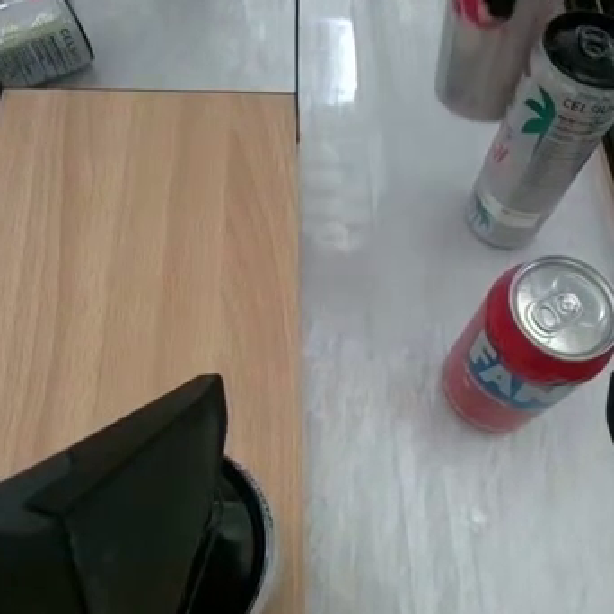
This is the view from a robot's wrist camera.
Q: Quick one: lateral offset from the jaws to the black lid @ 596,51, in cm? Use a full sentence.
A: Seen from the wrist camera, the black lid @ 596,51 is offset from the fingertips by 11 cm to the right.
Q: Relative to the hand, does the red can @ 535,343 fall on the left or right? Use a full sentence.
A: Aligning the TCP with the red can @ 535,343 requires a shift to the right.
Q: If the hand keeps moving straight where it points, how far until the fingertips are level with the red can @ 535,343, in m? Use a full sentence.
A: For the fingertips to be even with the red can @ 535,343, the arm must advance 0.15 m.
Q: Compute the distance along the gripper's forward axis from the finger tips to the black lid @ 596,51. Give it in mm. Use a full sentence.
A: Only counting the approach direction, the black lid @ 596,51 is forward of the fingertip plane by 231 mm.
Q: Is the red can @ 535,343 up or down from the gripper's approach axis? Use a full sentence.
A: In the end effector's frame, the vertical direction toward the red can @ 535,343 is down.
